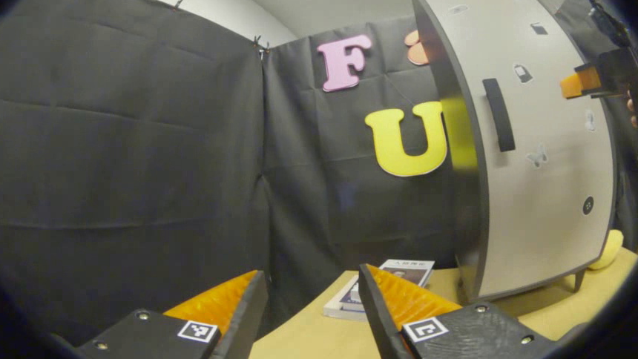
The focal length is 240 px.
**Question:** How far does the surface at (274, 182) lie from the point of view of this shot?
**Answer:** about 113.6 centimeters

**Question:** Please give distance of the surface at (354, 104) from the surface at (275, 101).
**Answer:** about 41.2 centimeters

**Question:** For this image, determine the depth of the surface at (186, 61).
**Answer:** about 76.6 centimeters

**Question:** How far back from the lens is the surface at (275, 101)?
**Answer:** about 113.4 centimeters

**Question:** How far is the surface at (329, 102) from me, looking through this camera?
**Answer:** about 105.9 centimeters

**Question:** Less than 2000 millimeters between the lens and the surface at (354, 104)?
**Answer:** yes

